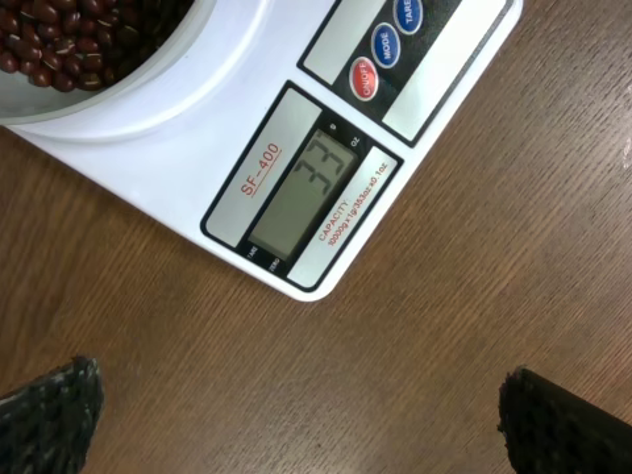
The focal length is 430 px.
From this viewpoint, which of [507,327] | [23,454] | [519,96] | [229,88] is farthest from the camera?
[507,327]

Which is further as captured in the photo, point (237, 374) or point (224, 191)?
point (237, 374)

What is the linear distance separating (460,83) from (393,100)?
0.028m

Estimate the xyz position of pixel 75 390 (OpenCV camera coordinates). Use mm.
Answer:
(-48, 31, 84)

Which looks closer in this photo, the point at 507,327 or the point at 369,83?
the point at 369,83

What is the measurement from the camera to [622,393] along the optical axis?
0.213 metres

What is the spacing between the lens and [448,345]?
0.677 feet

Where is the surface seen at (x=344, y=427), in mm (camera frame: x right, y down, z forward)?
(14, 96, 215)

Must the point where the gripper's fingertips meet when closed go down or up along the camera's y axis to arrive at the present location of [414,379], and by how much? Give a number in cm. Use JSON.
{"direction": "down", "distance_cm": 3.6}

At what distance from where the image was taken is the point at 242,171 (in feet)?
0.548

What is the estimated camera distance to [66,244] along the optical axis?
0.194 m

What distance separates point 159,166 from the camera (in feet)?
0.536

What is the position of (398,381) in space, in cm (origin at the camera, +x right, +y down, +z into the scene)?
(4.0, 7.1, 21.0)

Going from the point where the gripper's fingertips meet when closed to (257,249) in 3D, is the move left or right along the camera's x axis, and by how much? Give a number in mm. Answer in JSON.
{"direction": "left", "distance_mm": 22}

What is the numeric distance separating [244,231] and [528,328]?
143 millimetres

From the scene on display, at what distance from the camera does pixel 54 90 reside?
13.7 cm

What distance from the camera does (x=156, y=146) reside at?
16.1cm

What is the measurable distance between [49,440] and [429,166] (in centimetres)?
16.5

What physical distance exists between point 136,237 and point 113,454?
11.6cm

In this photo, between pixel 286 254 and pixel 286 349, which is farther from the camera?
pixel 286 349

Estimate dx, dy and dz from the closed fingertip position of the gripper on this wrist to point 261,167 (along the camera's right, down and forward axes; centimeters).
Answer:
(-1.9, -6.1, 7.2)

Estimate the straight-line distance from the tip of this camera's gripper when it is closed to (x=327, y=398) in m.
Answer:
0.125

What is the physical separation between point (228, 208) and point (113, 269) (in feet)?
0.229

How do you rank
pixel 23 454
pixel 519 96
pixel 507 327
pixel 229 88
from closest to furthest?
pixel 23 454, pixel 229 88, pixel 519 96, pixel 507 327

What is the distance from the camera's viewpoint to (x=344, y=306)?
0.202m

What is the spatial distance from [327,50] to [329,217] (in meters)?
0.064

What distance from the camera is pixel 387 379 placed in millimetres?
210
